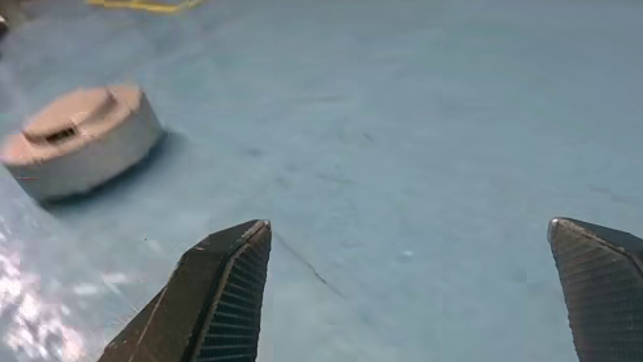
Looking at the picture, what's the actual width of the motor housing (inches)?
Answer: 3.7
